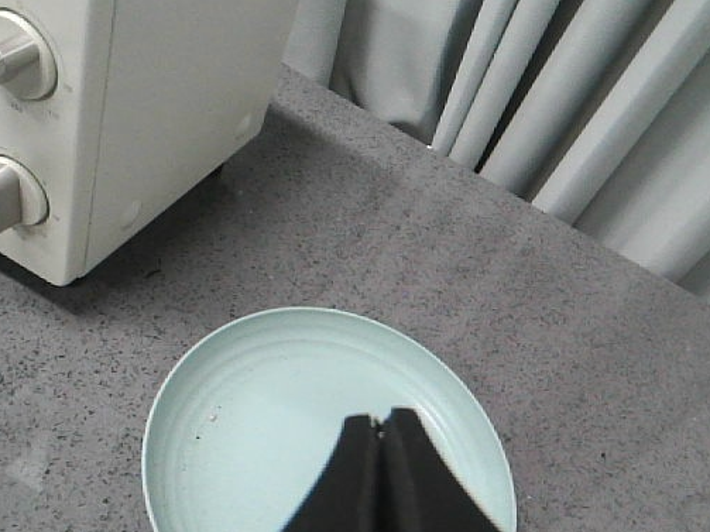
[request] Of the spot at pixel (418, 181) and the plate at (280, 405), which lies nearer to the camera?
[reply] the plate at (280, 405)
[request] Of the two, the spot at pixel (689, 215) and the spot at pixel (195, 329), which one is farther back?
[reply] the spot at pixel (689, 215)
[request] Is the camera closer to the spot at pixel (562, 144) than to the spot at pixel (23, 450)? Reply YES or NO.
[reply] NO
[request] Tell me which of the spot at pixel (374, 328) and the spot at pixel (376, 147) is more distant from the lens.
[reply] the spot at pixel (376, 147)
